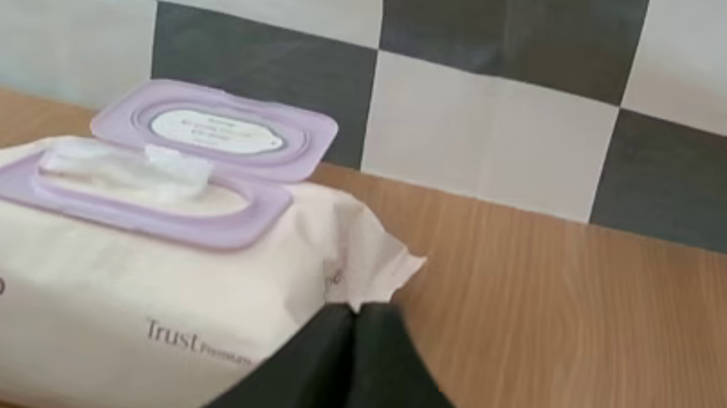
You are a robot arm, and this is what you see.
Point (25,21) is 5.3 centimeters above the table.
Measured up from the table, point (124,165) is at 8.2 centimeters.
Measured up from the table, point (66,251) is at 7.3 centimeters.
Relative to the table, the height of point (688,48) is 13.3 centimeters.
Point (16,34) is 4.2 centimeters above the table.
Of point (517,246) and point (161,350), point (161,350) is higher.
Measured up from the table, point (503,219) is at 0.0 centimeters.
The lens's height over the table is 23.7 centimeters.
